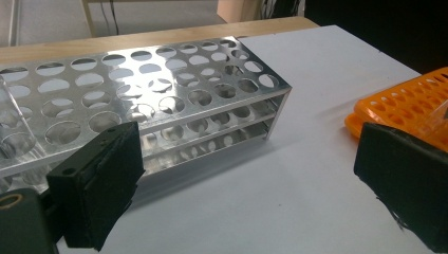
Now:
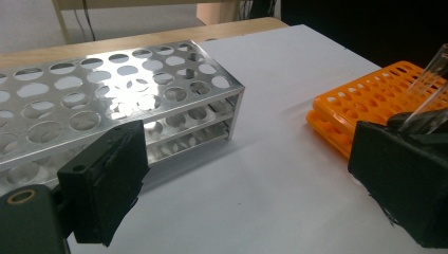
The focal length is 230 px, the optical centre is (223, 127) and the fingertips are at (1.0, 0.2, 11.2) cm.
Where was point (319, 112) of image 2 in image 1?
[361, 116]
